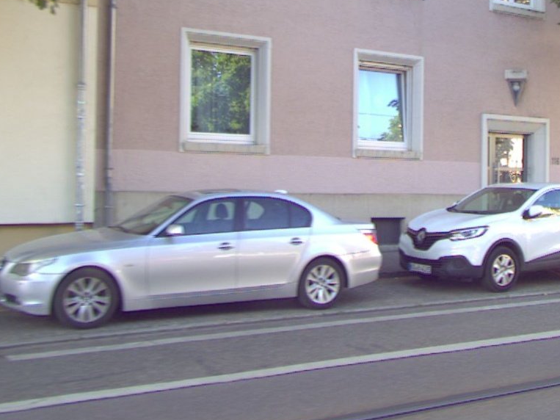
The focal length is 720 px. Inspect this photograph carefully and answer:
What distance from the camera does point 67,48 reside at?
11.2 m

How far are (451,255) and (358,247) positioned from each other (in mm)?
1761

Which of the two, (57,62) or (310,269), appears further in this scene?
(57,62)

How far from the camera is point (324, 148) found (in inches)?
530

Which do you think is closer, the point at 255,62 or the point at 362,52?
the point at 255,62

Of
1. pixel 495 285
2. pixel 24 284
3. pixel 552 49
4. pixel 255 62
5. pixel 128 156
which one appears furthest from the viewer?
pixel 552 49

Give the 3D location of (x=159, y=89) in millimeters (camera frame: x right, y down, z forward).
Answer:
(-1972, -1910, 12079)

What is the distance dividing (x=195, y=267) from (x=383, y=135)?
6844 millimetres

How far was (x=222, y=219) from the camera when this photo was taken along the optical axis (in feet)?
30.4

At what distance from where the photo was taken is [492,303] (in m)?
8.83

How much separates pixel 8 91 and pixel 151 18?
2.52m

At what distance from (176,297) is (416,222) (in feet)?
13.3

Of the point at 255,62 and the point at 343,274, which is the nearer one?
the point at 343,274

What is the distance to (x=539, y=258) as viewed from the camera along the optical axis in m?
11.1

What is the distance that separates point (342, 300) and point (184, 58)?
5.43m

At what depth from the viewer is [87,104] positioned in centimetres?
1141

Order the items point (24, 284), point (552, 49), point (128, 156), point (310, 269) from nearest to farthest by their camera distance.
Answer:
point (24, 284), point (310, 269), point (128, 156), point (552, 49)

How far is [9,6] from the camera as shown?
1086 centimetres

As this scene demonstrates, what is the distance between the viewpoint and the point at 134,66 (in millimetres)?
11875

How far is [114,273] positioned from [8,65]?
4.41 metres

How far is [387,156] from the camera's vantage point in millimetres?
14128

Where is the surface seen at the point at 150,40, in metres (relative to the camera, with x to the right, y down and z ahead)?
(-2.10, -2.67, 11.96)

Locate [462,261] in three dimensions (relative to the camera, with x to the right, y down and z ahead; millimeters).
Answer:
(2661, 723, 10414)
